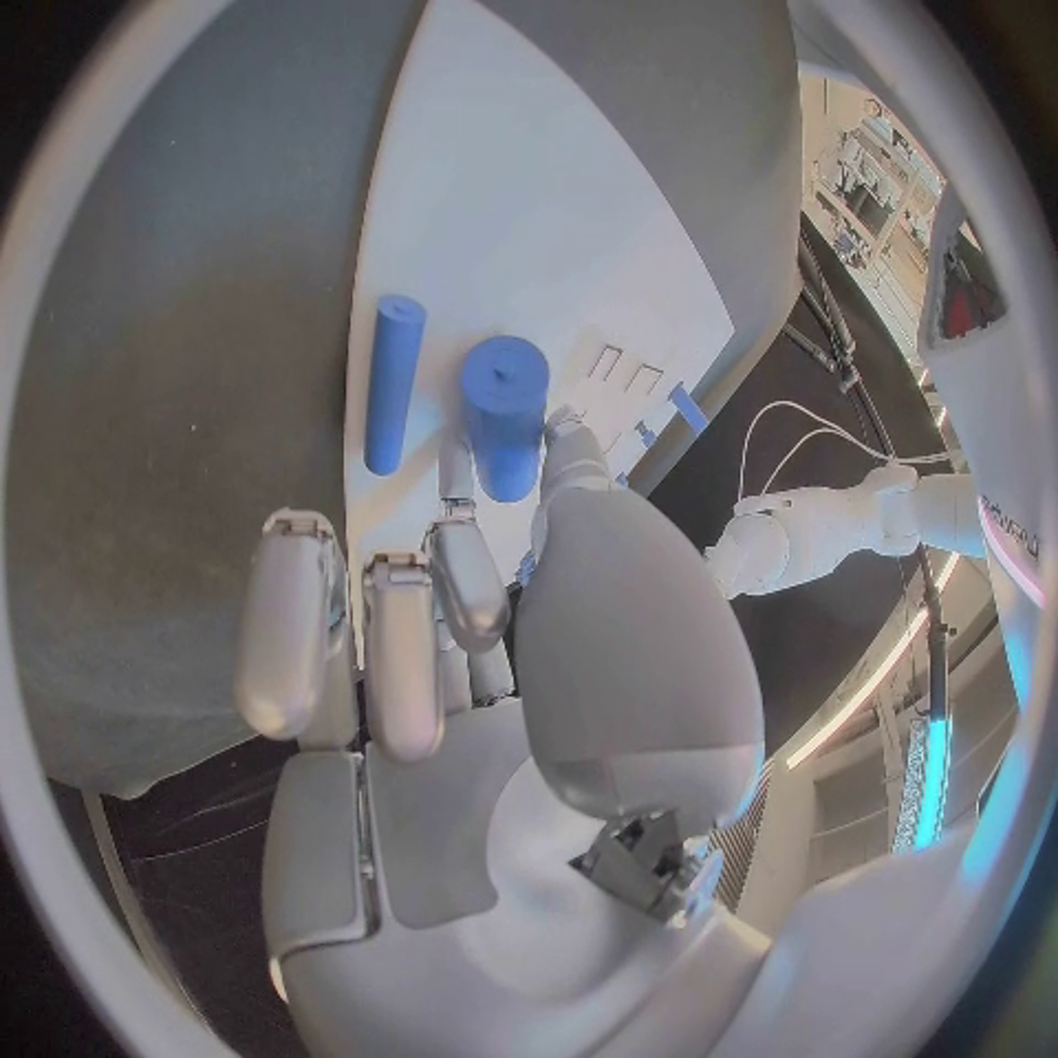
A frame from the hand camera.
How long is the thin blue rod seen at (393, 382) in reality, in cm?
4.9 centimeters.
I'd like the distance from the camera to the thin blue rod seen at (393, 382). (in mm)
79 millimeters.
